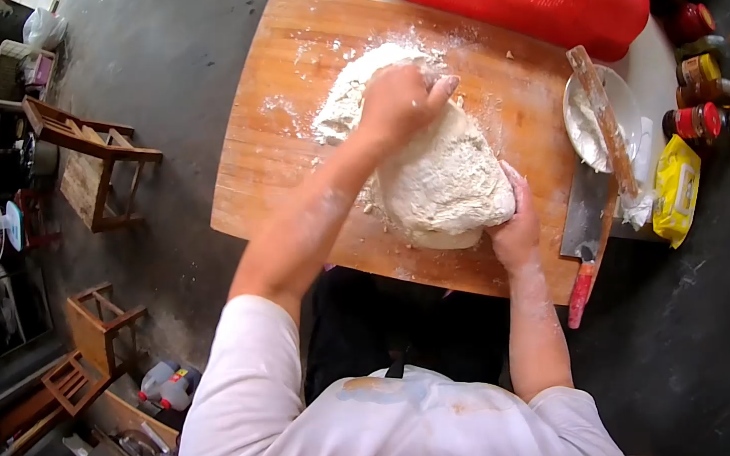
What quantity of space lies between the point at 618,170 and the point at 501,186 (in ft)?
0.667

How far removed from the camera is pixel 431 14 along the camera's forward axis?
381 millimetres

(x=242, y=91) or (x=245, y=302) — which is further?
(x=242, y=91)

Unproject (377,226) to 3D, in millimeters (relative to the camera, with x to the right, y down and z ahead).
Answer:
(18, -3, 446)

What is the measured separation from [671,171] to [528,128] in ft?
1.191

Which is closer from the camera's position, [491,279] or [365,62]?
[365,62]

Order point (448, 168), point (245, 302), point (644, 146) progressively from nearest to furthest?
point (245, 302), point (448, 168), point (644, 146)

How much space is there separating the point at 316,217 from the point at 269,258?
0.203 ft

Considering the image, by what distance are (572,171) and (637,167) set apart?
6.53 inches

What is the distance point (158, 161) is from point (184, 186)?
0.161 metres

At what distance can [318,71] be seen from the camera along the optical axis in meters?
0.412

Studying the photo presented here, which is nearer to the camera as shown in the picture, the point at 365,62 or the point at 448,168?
the point at 448,168

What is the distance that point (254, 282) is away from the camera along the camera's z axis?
0.287 meters

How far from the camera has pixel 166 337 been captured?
1.133m

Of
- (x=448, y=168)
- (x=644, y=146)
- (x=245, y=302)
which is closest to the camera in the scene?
(x=245, y=302)

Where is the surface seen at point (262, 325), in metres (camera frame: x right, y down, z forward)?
(-0.091, 0.087, 0.254)

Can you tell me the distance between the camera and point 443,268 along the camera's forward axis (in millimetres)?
446

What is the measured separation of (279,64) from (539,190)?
0.448 m

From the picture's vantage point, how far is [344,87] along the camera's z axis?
38.9 cm

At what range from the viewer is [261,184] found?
45.3 centimetres

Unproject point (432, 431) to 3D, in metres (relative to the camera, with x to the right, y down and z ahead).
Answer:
(0.056, 0.184, 0.228)

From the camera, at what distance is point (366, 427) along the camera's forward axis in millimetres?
228

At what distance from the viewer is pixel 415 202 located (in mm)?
358
